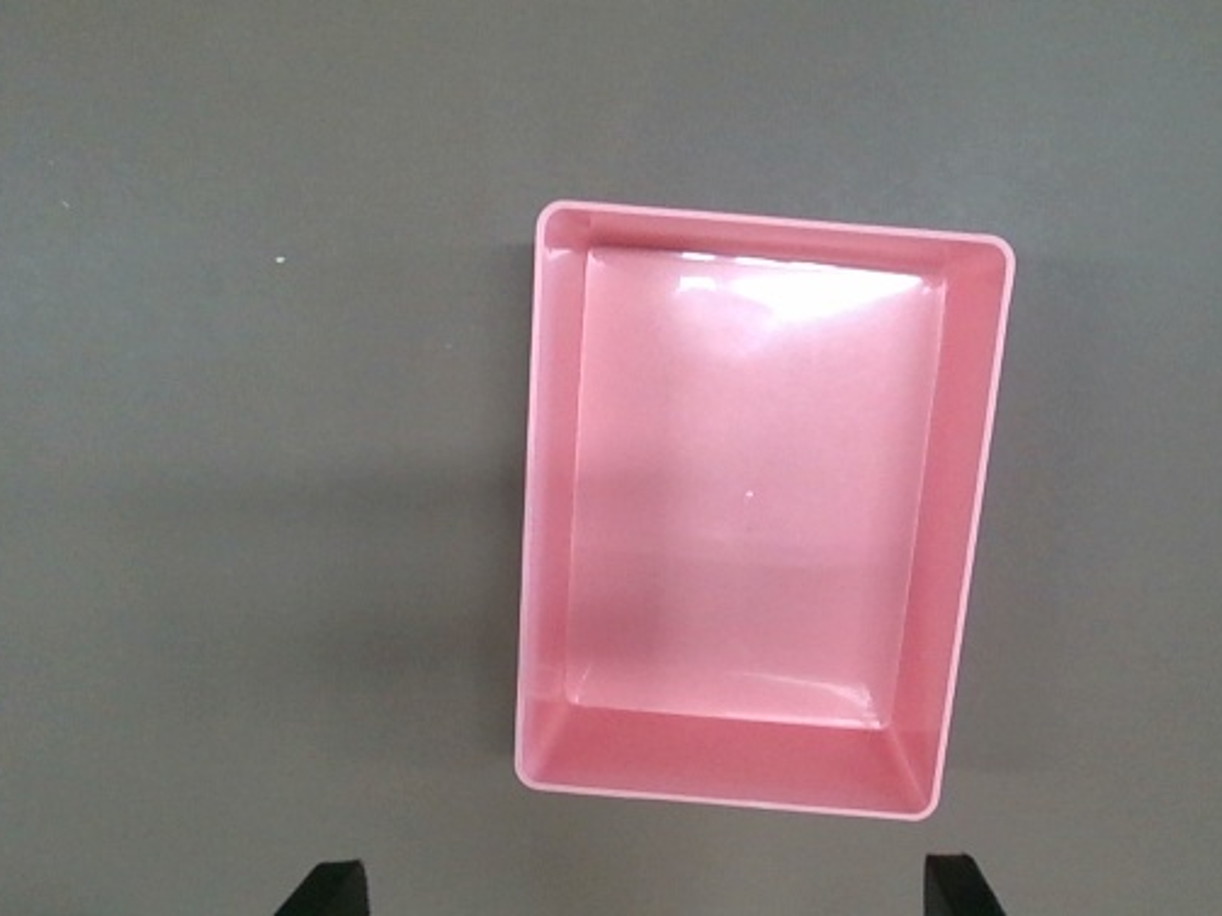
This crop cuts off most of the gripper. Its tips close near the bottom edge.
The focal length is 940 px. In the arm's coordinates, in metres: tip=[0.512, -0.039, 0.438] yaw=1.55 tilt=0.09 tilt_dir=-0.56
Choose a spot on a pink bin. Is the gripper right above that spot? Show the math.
Pink bin: pixel (754, 504)
Where the gripper would land: (718, 489)
Gap right in the picture ~ 0.022 m
Gap up in the picture ~ -0.010 m
Picture right, in the arm's axes = (cos(yaw), sin(yaw)) = (cos(1.55), sin(1.55)) = (0.021, 1.000)
Picture up, in the arm's axes = (-sin(yaw), cos(yaw)) = (-1.000, 0.021)
Move = gap right * picture right + gap up * picture up = 0.022 * (0.021, 1.000) + (-0.010) * (-1.000, 0.021) = (0.010, 0.022) m
Target = tip + move = (0.512, -0.039) + (0.010, 0.022) = (0.522, -0.017) m
Distance to move = sqrt(0.010**2 + 0.022**2) = 0.024 m
Lined up (within 0.02 m)? 0.024 >= 0.02, so no
